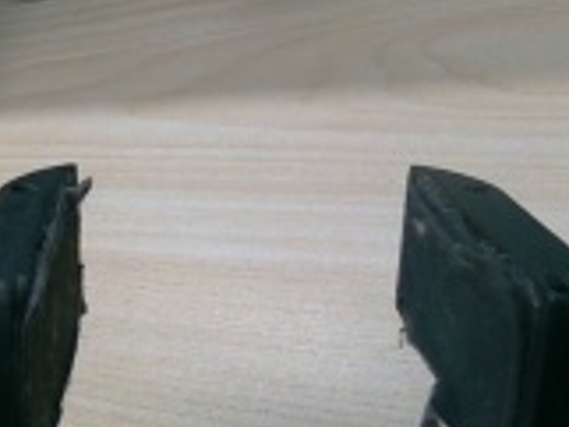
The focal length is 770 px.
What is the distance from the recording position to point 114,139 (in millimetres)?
221

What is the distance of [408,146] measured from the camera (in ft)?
0.598

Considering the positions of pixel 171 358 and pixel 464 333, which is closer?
pixel 464 333

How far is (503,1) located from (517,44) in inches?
0.69

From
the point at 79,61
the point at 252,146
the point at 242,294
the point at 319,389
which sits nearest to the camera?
the point at 319,389

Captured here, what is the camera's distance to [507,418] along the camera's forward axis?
0.079 metres

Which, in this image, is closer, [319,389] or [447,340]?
[447,340]

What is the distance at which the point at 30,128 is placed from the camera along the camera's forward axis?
0.787ft

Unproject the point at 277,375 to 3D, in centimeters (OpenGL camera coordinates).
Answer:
(-0.2, -3.2, -15.5)

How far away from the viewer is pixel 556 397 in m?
0.077

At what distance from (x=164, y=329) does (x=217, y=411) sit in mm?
25

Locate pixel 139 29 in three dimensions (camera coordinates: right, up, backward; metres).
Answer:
(-0.050, 0.063, -0.255)

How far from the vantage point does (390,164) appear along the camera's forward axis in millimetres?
181

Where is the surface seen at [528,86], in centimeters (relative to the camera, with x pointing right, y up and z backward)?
(5.4, 2.9, -18.2)

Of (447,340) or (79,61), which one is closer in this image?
(447,340)

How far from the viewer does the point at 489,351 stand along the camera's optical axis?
82 millimetres

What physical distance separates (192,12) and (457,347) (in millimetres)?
188

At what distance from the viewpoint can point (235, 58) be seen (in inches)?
8.91

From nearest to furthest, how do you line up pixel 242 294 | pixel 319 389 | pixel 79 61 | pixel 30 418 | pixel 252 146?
pixel 30 418 < pixel 319 389 < pixel 242 294 < pixel 252 146 < pixel 79 61

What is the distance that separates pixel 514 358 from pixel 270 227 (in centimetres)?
10.6

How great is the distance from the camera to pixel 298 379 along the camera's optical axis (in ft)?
0.501

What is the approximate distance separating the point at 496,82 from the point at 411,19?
0.037 meters

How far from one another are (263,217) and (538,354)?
0.112 meters
